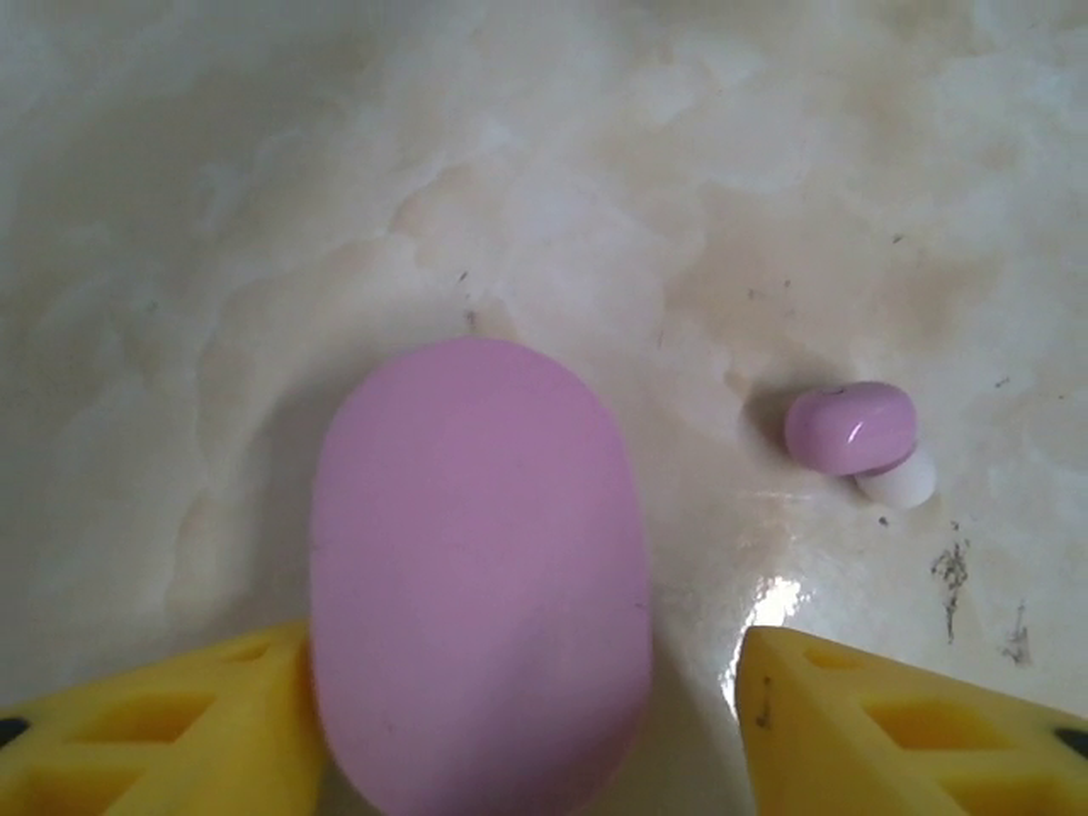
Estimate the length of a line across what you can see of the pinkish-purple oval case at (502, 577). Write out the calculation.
Physical span ≈ 3.9 cm
Endpoints: (311, 577), (646, 577)
Span in the image = 646 - 311 = 335 px
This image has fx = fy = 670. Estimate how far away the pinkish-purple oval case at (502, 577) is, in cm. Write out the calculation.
Depth = focal length · physical span / span in the image = 670 · 3.9 / 335 = 7.8 cm
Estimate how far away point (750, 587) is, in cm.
10.9
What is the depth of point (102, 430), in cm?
9.8
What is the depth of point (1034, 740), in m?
0.06
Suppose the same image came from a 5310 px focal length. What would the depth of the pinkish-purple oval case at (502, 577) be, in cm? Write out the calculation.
Depth = focal length · physical span / span in the image = 5310 · 3.9 / 335 = 61.8 cm
